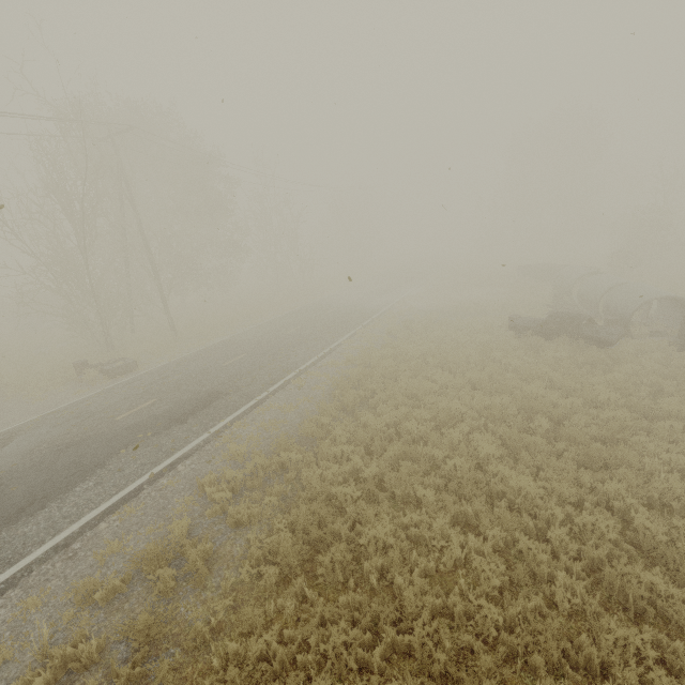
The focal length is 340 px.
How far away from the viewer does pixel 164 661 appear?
181 inches

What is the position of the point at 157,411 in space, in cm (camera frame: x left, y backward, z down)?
(633, -1175, 237)

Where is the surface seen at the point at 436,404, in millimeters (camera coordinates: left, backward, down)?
(-3001, -10977, 1972)

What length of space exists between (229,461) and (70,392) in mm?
10509

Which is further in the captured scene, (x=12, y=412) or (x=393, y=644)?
(x=12, y=412)

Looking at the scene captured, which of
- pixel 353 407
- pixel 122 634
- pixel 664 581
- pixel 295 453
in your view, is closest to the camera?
pixel 122 634

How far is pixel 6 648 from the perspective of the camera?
5.21 m

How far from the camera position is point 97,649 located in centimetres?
503

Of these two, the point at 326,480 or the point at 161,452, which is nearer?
the point at 326,480

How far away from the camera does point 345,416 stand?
10836 millimetres

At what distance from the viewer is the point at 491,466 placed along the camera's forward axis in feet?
25.3

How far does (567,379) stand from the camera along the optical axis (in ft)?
36.8

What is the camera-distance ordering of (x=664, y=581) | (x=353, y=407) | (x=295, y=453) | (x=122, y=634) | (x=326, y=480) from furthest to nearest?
(x=353, y=407), (x=295, y=453), (x=326, y=480), (x=664, y=581), (x=122, y=634)

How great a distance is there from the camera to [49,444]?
1025cm

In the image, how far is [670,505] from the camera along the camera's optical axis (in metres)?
6.90

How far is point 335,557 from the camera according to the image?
5.88 meters

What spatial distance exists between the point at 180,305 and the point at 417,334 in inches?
919

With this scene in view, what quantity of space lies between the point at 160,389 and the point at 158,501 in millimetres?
6646

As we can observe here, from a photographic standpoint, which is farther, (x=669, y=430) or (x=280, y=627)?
(x=669, y=430)

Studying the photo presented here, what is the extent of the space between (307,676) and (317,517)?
235 cm

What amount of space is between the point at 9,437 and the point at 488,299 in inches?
1027

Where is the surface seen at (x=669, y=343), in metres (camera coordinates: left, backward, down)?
(-13.94, -14.60, 0.02)
